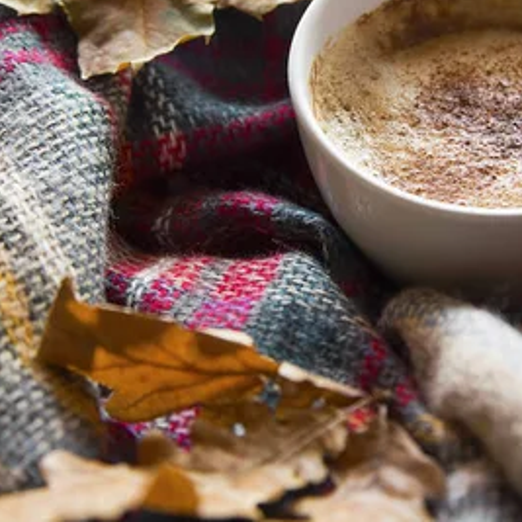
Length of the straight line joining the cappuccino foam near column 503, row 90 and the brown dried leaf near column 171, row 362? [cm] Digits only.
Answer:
11.8
